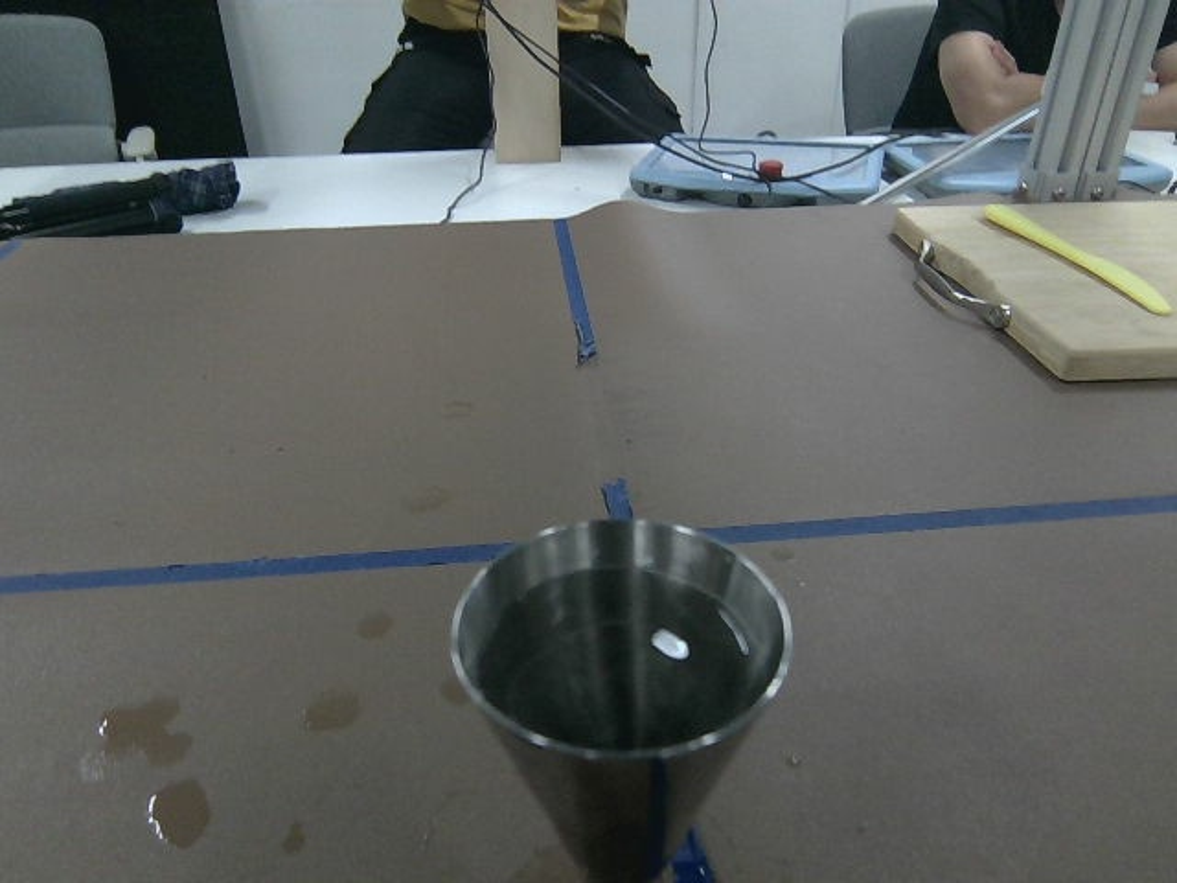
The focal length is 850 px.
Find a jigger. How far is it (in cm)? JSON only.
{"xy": [618, 648], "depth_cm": 14.4}
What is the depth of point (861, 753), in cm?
24.0
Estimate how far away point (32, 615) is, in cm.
29.2
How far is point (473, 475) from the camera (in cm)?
36.1
